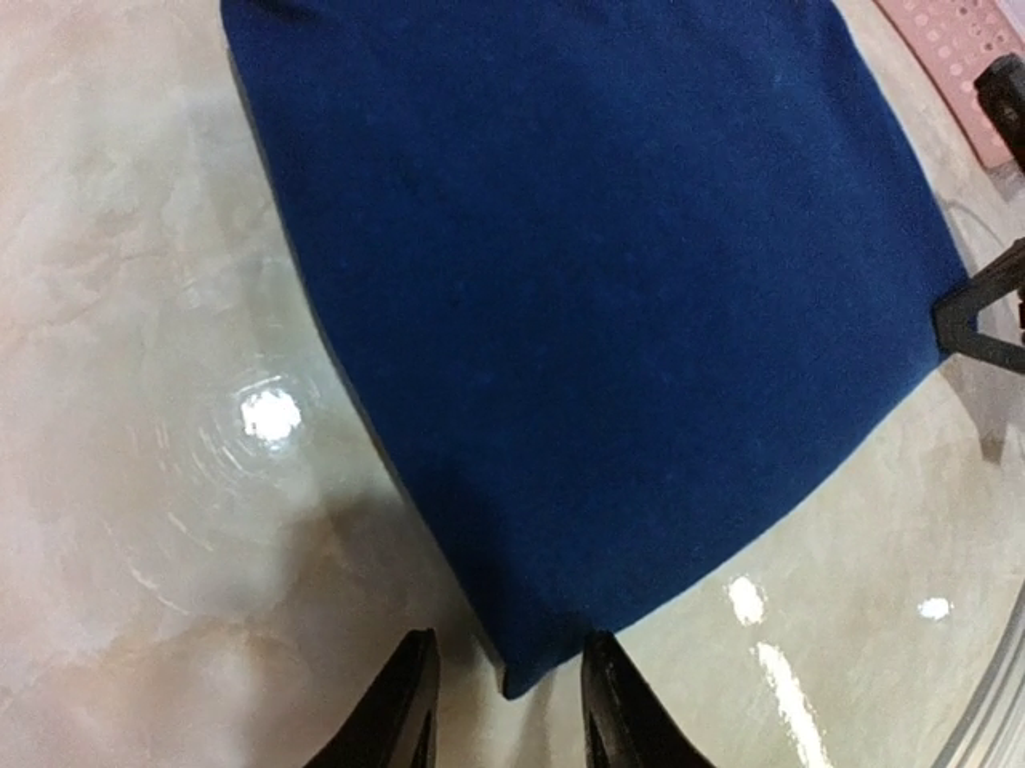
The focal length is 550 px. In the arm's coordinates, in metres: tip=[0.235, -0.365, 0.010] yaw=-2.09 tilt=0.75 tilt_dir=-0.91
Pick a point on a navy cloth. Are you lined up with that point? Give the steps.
Navy cloth: pixel (625, 248)
Spot straight below the gripper: (497, 648)
Gap right in the picture ≈ 0.029 m
Gap up in the picture ≈ 0.089 m
Picture right, in the arm's axes = (cos(yaw), sin(yaw)) = (cos(-2.09), sin(-2.09)) = (-0.496, -0.868)
Picture up, in the arm's axes = (-sin(yaw), cos(yaw)) = (0.868, -0.496)
Move = gap right · picture right + gap up · picture up = 0.029 · (-0.496, -0.868) + 0.089 · (0.868, -0.496) = (0.063, -0.069) m
Target = tip + move = (0.235, -0.365) + (0.063, -0.069) = (0.298, -0.434) m
Length of the move = √(0.063² + (-0.069)²) = 0.093 m
Lined up (within 0.02 m)? 0.093 ≥ 0.02, so no
